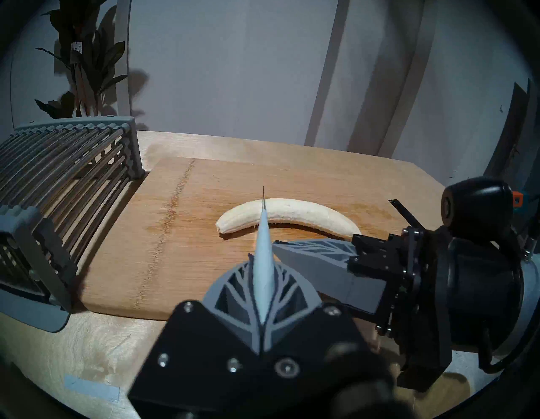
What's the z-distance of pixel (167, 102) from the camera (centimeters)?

Around 138.0 centimeters.

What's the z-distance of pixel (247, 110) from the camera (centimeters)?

Around 134.8 centimeters.

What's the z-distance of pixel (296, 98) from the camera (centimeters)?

Around 131.3 centimeters.

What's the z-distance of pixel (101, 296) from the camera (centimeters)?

Around 13.6 centimeters.

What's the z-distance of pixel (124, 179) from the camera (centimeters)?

Around 26.2 centimeters.

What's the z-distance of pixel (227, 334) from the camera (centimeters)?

Around 6.5 centimeters.

